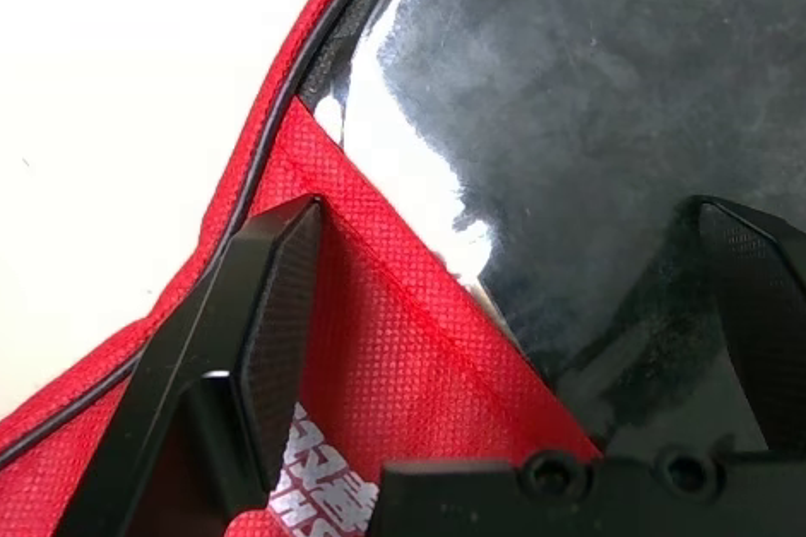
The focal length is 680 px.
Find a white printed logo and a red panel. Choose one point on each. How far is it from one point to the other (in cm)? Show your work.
White printed logo: at (324, 483), depth ≈ 13.2 cm
Red panel: at (399, 366), depth ≈ 13.3 cm
Difference in the image plane ≈ 2.7 cm
Depth difference = 13.3 - 13.2 = 0.1 cm
Total distance = sqrt(difference in the image plane^2 + depth difference^2) = sqrt(2.7^2 + 0.1^2) = 2.7 cm
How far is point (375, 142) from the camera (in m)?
0.14
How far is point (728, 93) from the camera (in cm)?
14.2
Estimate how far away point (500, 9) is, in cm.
13.6
